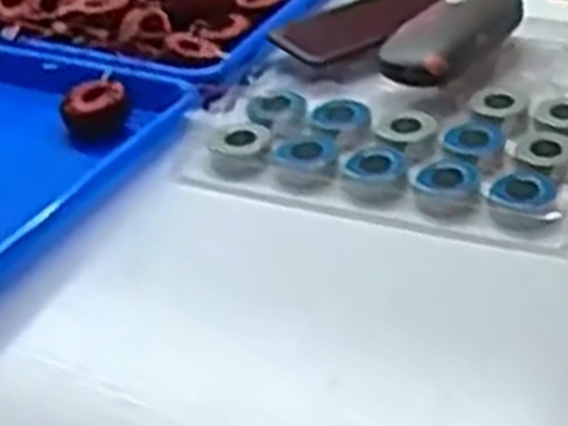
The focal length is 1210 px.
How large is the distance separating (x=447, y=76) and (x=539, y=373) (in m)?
0.27

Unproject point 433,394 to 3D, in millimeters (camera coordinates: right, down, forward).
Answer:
(91, 111, 738)

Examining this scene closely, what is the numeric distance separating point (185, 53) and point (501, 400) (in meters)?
0.41

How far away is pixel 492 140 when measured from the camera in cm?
85.2

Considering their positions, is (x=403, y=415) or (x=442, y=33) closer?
(x=403, y=415)

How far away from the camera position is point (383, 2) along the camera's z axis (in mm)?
1047

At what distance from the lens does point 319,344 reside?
2.512 ft

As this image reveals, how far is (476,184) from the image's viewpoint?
2.680 ft

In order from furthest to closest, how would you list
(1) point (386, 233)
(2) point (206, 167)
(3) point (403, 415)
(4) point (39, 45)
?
(4) point (39, 45)
(2) point (206, 167)
(1) point (386, 233)
(3) point (403, 415)

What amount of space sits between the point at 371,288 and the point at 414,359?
5.7 centimetres

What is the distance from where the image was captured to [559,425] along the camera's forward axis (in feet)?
2.33

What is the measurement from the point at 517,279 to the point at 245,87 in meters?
0.29

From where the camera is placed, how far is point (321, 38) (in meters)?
1.01

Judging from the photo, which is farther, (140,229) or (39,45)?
(39,45)

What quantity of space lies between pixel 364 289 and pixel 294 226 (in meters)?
0.07

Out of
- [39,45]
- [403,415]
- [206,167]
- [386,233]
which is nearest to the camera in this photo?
[403,415]

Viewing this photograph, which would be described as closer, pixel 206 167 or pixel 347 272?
pixel 347 272

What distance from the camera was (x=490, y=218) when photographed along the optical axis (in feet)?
2.62

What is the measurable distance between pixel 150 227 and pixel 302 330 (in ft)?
0.42

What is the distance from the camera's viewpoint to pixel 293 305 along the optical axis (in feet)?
2.56

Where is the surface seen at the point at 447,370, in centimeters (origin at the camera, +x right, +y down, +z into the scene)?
(10.0, 9.7, 74.4)

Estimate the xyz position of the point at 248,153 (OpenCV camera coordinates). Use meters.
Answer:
(-0.025, -0.043, 0.882)

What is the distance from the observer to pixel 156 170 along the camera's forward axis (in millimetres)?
875
